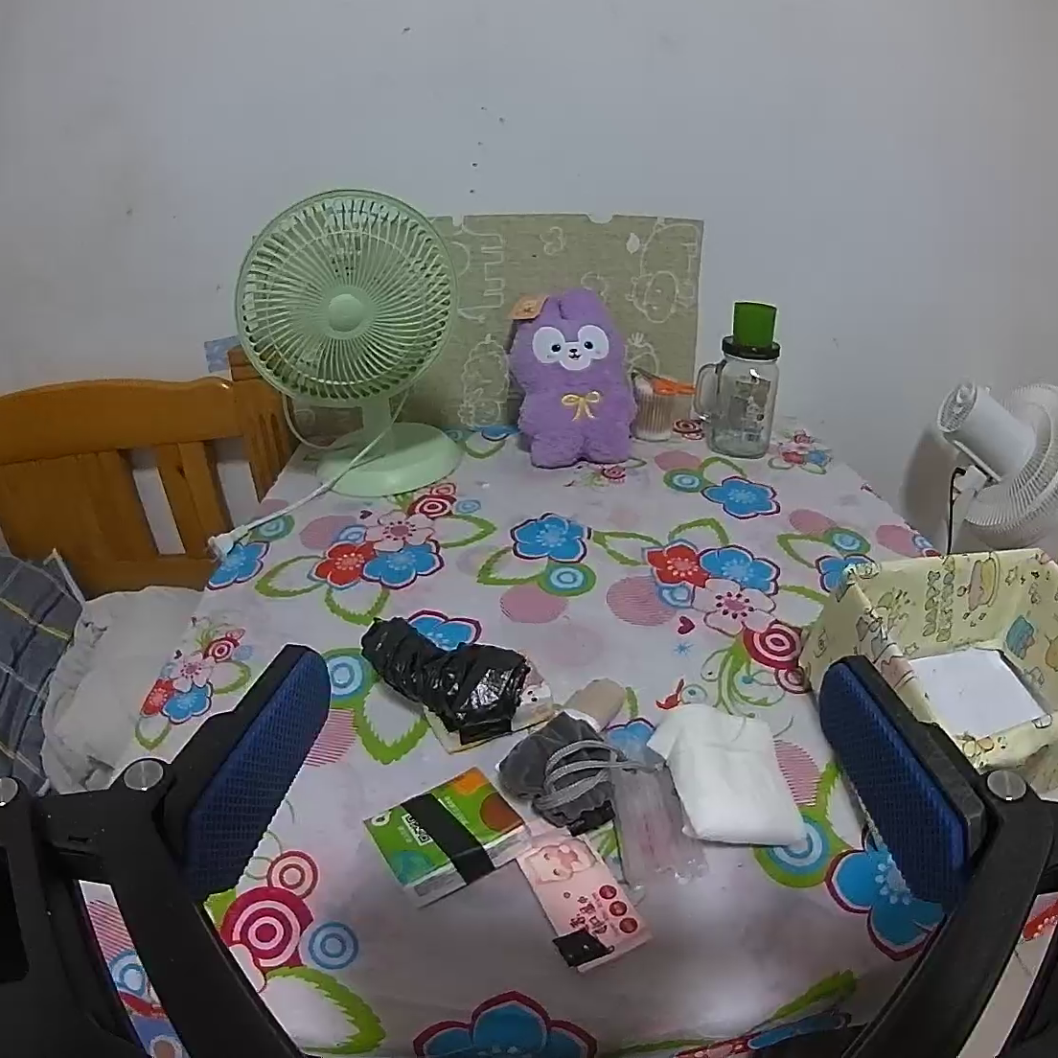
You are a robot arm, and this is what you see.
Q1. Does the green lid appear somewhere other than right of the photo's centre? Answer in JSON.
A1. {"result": "no"}

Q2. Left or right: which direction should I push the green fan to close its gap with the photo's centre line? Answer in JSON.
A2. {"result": "right"}

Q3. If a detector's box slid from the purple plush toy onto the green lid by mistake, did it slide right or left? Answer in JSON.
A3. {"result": "right"}

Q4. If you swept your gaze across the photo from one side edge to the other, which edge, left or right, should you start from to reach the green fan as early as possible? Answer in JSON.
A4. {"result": "left"}

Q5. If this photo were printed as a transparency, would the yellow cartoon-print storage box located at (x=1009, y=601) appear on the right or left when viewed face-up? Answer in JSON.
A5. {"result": "right"}

